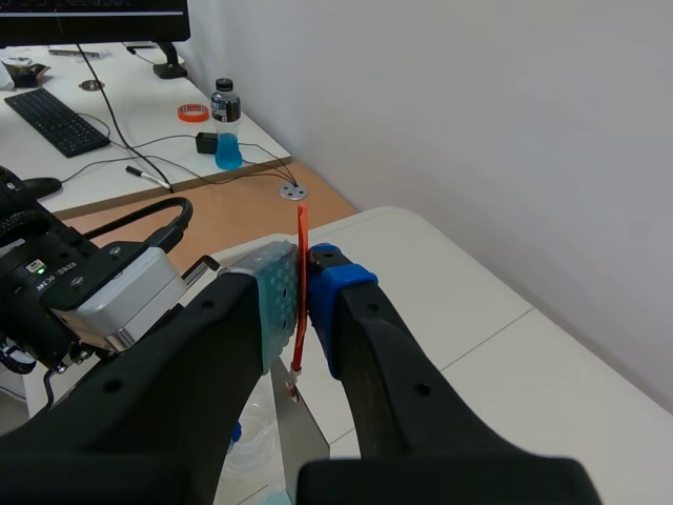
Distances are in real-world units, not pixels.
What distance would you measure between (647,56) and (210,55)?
1.328 meters

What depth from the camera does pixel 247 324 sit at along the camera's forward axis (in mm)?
96

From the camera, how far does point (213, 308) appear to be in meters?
0.087

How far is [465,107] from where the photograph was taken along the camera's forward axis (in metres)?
0.692

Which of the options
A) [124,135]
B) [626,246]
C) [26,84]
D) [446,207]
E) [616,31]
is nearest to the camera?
[616,31]

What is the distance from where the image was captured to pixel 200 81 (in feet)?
5.183

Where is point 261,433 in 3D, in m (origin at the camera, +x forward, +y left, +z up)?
(0.381, 0.075, -0.171)

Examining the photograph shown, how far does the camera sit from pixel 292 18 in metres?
0.987

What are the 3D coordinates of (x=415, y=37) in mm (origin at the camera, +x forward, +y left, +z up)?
(724, -130, 377)

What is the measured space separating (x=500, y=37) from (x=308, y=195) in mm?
584

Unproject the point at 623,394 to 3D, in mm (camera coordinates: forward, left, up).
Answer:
(471, -326, -167)

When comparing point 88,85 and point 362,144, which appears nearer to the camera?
point 362,144

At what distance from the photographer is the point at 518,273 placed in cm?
71.7

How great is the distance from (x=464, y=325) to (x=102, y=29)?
1288mm

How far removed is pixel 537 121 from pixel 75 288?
623 millimetres

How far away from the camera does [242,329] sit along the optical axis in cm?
9.3

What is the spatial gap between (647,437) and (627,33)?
462 mm

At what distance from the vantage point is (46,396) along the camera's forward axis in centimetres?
37.7

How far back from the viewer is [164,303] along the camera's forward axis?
0.609 ft

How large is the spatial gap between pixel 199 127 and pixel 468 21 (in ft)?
2.806

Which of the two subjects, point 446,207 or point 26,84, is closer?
point 446,207

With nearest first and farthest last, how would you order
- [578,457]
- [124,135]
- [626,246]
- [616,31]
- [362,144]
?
[578,457] → [616,31] → [626,246] → [362,144] → [124,135]

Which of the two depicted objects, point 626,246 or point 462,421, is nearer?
point 462,421
